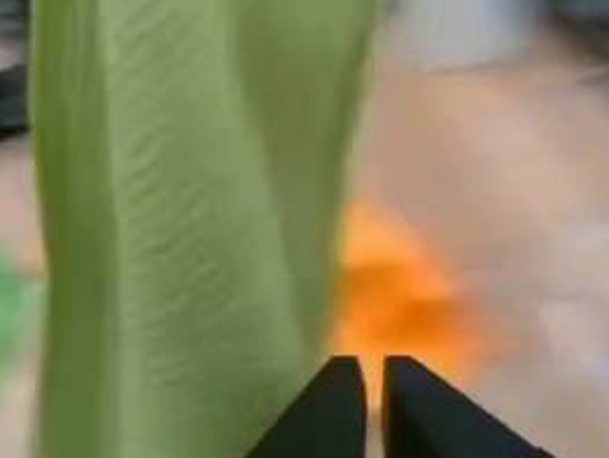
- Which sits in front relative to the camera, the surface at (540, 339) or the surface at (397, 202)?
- the surface at (540, 339)
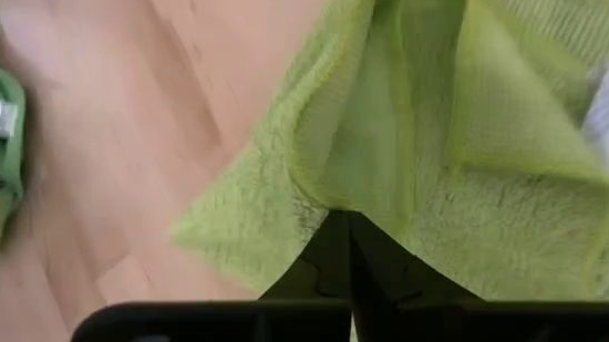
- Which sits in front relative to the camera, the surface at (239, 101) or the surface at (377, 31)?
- the surface at (377, 31)
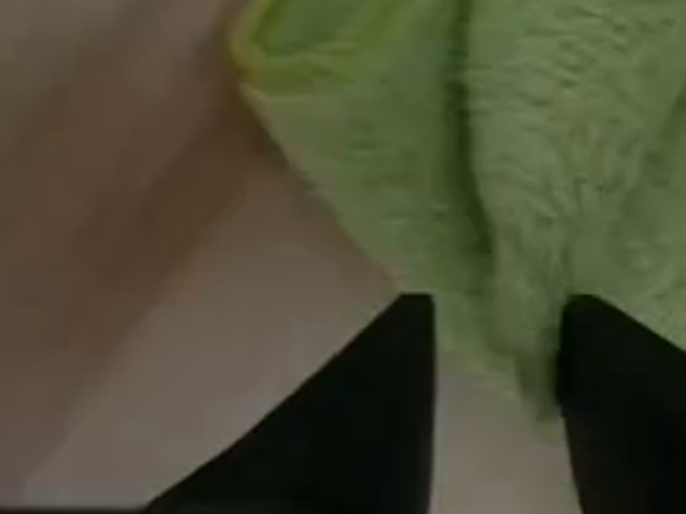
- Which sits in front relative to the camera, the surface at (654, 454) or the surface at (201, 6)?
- the surface at (654, 454)
